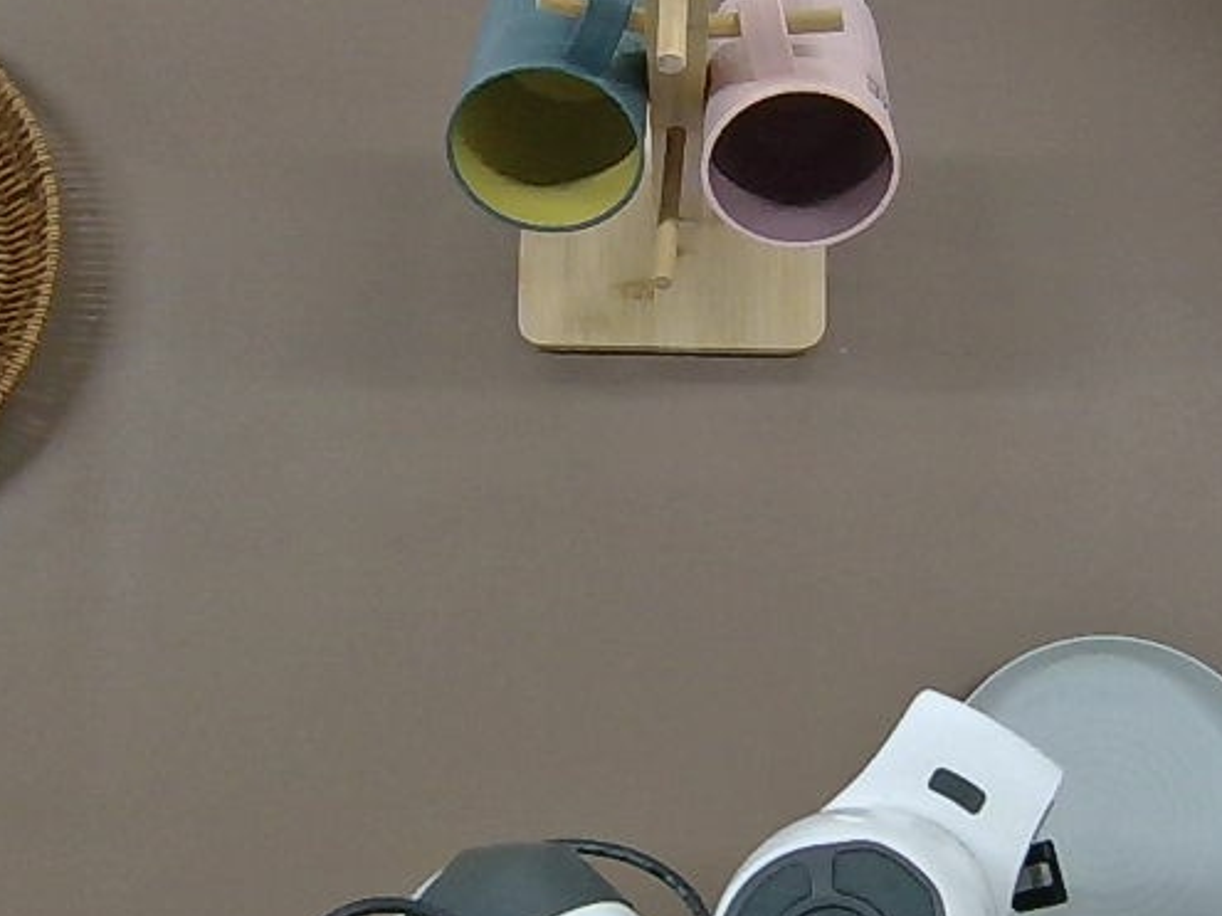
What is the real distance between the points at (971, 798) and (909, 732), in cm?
3.4
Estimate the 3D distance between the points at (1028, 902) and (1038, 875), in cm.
1.8
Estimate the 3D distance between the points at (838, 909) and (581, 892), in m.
0.109
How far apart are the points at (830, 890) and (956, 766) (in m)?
0.154
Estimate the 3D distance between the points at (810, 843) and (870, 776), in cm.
13.6
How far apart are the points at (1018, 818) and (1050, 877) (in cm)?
10.4
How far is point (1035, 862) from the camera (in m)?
0.722
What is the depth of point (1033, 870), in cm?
72.3
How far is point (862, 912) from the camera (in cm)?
49.2
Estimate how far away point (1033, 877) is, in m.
0.722
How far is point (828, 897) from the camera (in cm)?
49.4
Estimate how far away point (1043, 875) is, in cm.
72.1
